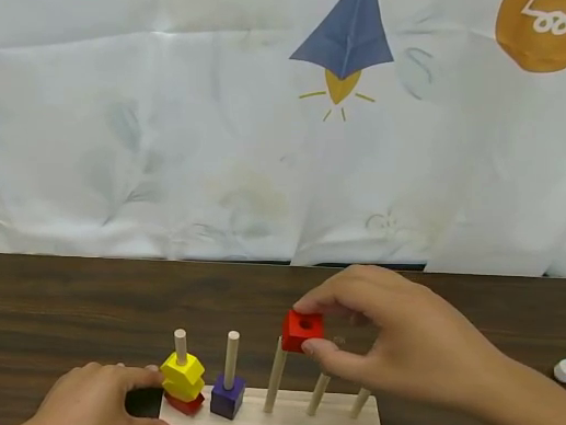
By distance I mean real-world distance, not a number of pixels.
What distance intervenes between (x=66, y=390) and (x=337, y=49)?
16.23 inches

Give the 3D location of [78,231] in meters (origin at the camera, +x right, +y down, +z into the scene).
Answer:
(-0.262, 0.025, 0.623)

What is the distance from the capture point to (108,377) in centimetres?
43.5

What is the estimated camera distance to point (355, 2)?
1.431ft

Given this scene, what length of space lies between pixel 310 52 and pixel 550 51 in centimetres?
19.8

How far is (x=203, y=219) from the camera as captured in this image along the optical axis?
2.113ft

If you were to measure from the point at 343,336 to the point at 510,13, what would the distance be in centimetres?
33.2

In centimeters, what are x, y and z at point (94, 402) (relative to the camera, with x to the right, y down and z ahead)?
(-16.3, 18.3, 40.9)

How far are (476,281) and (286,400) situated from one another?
342 mm

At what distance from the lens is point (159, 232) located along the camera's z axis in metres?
0.642

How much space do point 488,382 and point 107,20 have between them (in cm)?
43.6

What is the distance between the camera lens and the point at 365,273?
36.4 centimetres

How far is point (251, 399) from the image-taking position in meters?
0.500

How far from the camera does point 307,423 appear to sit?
19.23 inches

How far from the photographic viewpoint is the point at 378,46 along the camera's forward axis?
497mm

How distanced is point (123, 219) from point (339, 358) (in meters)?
0.384

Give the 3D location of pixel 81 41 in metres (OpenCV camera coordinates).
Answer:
(-0.186, -0.175, 0.464)

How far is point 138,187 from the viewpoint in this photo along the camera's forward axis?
597 mm
